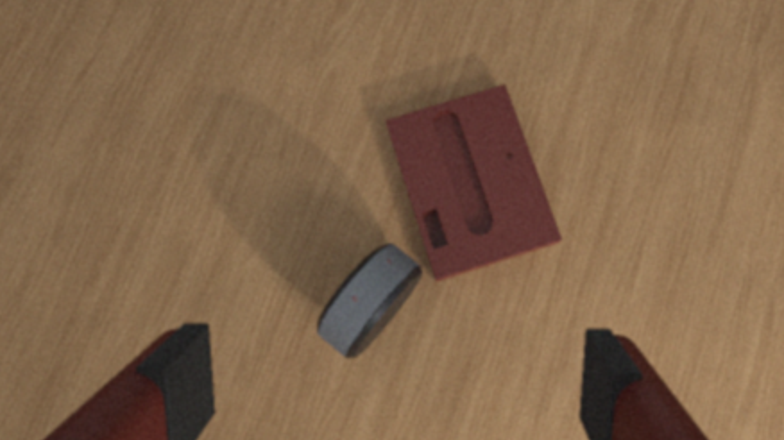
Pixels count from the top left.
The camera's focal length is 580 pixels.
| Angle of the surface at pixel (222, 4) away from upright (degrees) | 90 |
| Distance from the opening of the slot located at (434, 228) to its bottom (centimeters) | 1.5 |
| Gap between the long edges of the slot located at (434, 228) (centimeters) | 1.3 |
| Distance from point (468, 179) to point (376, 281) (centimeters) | 13.3 |
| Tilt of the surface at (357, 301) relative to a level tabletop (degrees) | 6 |
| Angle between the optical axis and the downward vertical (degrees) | 12 |
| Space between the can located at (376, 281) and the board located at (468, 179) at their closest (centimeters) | 1.2 |
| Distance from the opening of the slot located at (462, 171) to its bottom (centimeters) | 0.9 |
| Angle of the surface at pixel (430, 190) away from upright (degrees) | 90 |
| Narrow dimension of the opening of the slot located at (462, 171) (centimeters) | 2.2 |
